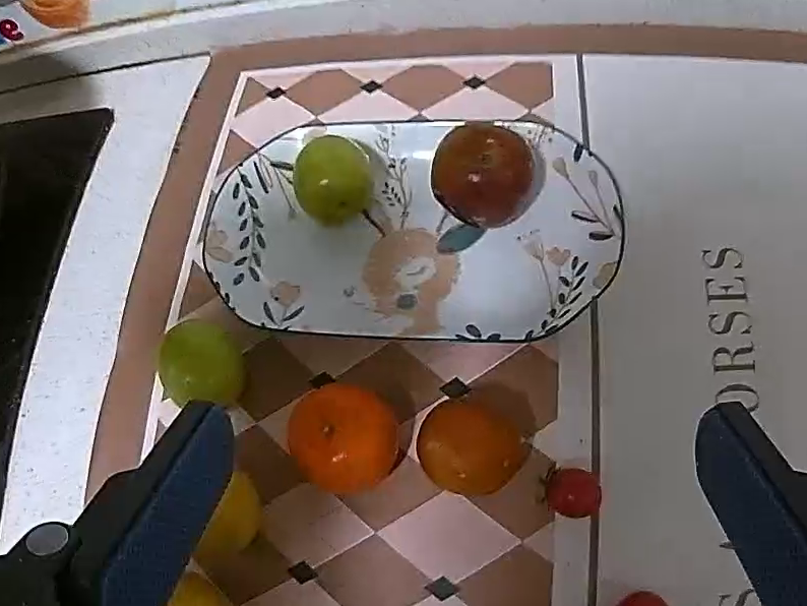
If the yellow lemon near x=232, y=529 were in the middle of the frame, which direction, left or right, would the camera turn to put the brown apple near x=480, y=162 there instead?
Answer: right
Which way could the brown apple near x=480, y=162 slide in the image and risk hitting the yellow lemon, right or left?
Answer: left
